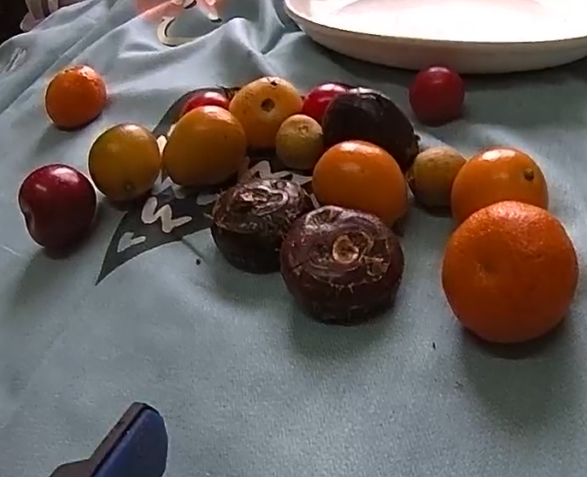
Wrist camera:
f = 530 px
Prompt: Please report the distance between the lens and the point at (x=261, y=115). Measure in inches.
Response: 10

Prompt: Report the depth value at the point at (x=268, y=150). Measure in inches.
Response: 11

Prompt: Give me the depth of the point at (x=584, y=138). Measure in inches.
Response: 9

